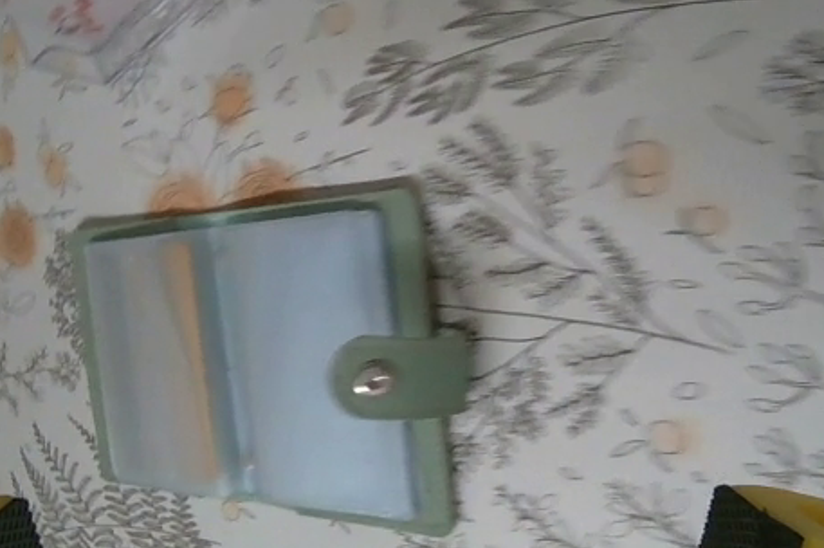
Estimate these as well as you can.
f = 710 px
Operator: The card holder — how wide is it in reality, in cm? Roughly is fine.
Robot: 10
